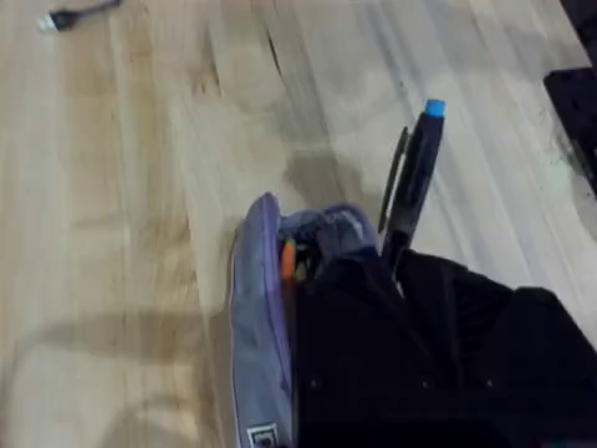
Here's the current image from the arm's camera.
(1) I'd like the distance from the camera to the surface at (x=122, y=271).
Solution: 0.344 metres
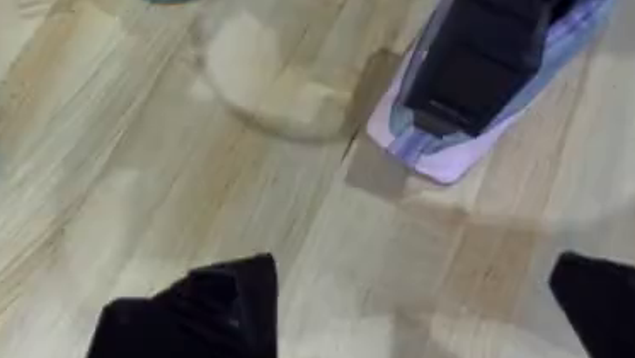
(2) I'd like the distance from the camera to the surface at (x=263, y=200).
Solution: 0.399 metres
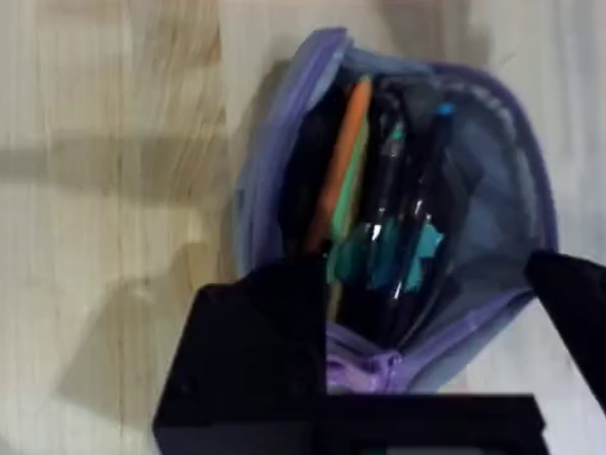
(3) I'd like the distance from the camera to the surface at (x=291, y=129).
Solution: 0.205 metres
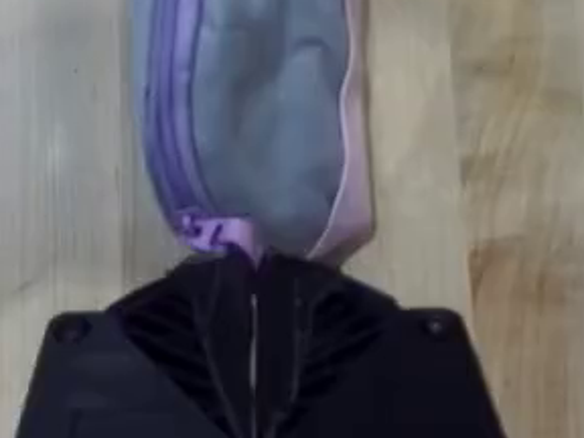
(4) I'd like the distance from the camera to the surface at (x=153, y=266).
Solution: 0.300 metres
